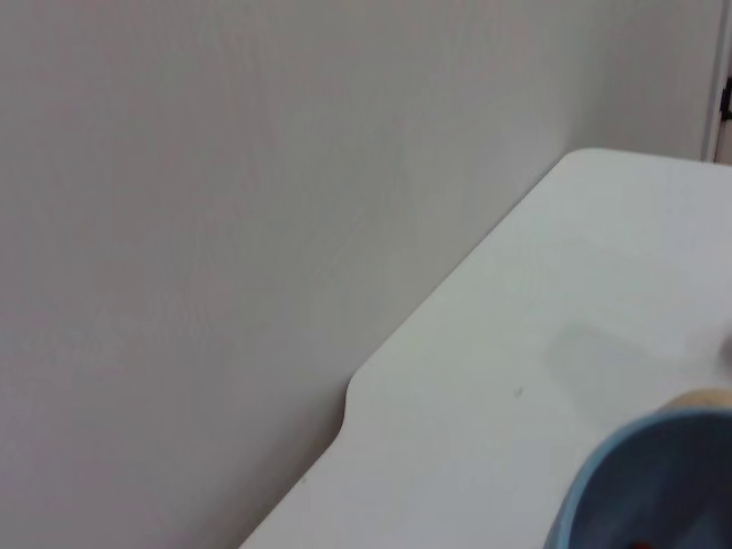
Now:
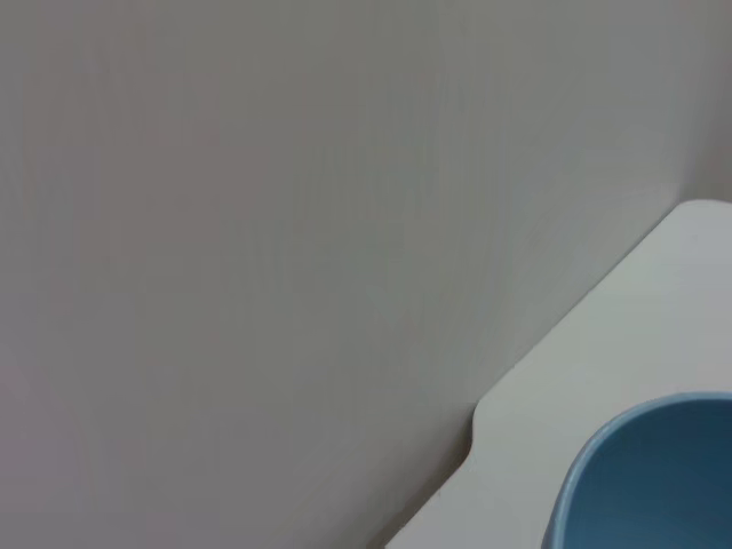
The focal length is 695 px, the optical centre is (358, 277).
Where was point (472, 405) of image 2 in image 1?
[348, 377]
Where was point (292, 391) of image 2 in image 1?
[101, 388]
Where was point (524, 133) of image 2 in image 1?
[378, 80]
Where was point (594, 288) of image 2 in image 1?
[478, 246]
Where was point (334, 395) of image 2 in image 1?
[162, 386]
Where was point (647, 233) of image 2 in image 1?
[535, 186]
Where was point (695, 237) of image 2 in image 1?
[582, 187]
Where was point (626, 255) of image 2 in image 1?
[512, 209]
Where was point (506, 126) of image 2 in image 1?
[353, 72]
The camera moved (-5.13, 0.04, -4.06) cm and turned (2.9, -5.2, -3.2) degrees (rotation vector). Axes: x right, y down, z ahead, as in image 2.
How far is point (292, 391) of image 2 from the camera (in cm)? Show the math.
Match in image 1: (101, 388)
Lens distortion: small
Corrected for the turn = (101, 388) rotated by (-2.9, 5.2, 3.2) degrees = (162, 408)
Shift in x = 162 - 292 = -130 px
Pixels from centre = 162 - 358 = -196 px
Depth = (focal length × move right - pixels from centre × move ahead) / shift = (695 × (-5.13) - (-196) × (-4.06)) / (-130) = (-3565.35 - 795.76) / (-130) = -4361.11 / (-130) = 33.5 cm
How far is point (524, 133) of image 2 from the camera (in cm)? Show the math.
Match in image 1: (378, 80)
Lens distortion: small
Corrected for the turn = (378, 80) rotated by (-2.9, 5.2, 3.2) degrees = (451, 119)
Shift in x = 451 - 524 = -73 px
Pixels from centre = 451 - 358 = 93 px
Depth = (focal length × move right - pixels from centre × move ahead) / shift = (695 × (-5.13) - 93 × (-4.06)) / (-73) = (-3565.35 - (-377.58)) / (-73) = -3187.77 / (-73) = 43.7 cm
